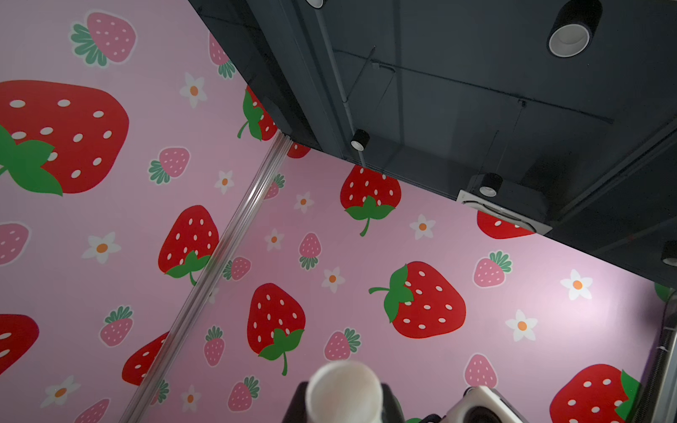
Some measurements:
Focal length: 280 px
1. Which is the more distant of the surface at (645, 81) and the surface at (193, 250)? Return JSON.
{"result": "surface at (645, 81)"}
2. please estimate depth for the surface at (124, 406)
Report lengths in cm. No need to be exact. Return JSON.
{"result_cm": 72}
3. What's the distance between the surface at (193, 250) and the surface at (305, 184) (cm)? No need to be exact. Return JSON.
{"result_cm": 34}
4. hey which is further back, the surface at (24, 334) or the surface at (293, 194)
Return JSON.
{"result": "surface at (293, 194)"}
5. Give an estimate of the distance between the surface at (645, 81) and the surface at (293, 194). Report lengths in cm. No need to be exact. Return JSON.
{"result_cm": 239}
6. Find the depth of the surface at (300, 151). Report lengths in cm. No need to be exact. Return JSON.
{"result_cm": 88}
